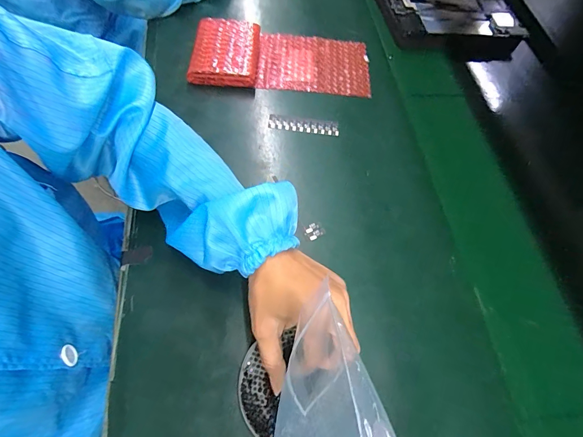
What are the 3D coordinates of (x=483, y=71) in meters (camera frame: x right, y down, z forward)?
(0.343, -0.262, 0.585)

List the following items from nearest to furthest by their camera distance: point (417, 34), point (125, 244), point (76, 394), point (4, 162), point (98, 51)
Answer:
1. point (4, 162)
2. point (98, 51)
3. point (76, 394)
4. point (125, 244)
5. point (417, 34)

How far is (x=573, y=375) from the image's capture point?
13.80 inches

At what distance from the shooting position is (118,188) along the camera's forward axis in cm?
31.4

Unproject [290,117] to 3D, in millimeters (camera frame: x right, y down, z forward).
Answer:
(-1, -143, 461)

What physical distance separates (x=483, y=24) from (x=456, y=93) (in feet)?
0.53

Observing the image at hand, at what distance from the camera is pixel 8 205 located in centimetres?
24.3

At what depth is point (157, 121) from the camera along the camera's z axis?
0.30m

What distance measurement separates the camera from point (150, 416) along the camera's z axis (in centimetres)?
30.2

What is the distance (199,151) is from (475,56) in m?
0.52

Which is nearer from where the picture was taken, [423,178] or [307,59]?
[423,178]

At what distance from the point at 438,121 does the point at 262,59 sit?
274 mm

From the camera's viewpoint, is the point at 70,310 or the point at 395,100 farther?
the point at 395,100

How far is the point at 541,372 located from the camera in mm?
348

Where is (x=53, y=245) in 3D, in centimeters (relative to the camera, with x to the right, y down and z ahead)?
(-20.2, 2.3, 27.9)

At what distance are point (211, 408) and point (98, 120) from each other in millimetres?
281

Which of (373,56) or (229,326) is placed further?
(373,56)

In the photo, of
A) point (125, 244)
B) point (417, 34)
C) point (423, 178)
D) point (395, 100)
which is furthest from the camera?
point (417, 34)

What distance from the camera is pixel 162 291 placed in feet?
1.15

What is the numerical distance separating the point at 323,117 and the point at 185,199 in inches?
9.99

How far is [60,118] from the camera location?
244 mm

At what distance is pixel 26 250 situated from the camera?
0.863 ft

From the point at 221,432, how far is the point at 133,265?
0.622ft
